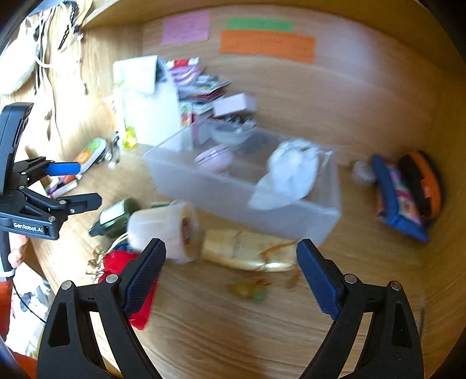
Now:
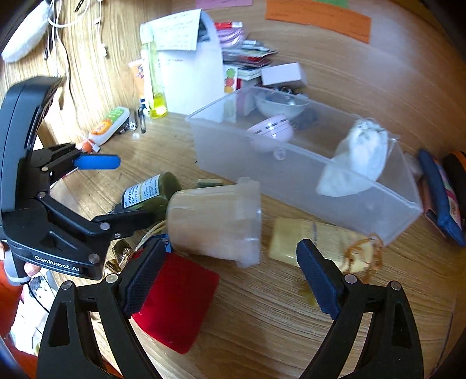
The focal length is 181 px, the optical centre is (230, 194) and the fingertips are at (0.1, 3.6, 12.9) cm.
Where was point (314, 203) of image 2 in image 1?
[249, 216]
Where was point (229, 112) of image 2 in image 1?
[187, 142]
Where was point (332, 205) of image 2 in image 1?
[264, 217]
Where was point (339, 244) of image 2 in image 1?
[259, 249]
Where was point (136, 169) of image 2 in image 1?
[110, 195]
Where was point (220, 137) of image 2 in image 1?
[171, 168]
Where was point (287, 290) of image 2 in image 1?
[219, 283]
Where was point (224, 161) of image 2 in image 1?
[177, 186]
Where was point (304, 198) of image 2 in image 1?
[240, 211]
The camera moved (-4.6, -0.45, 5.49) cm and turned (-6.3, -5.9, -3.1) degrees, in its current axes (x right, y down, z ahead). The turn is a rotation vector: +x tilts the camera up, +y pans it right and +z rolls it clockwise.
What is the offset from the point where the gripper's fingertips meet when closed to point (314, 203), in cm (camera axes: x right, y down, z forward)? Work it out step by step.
In image 1: (249, 216)
Lens distortion: too large to triangulate
Depth by eye ≈ 16.9 cm
Right of the camera ≈ 8.6 cm
Down from the camera ≈ 1.0 cm
From the fingertips = (right, down, depth) - fingertips = (8.6, 1.0, 16.9) - (0.1, 3.6, 12.9) = (8.5, -2.6, 4.0) cm
Between the fingers? no
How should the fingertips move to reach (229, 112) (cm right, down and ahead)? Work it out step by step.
In image 1: (187, 142)
Lens distortion: too large to triangulate
Depth by eye ≈ 24.9 cm
Right of the camera ≈ 0.0 cm
Down from the camera ≈ -12.1 cm
From the fingertips = (right, down, depth) - fingertips = (0.0, -12.1, 24.9) - (0.1, 3.6, 12.9) = (-0.1, -15.7, 12.0) cm
Between the fingers? no
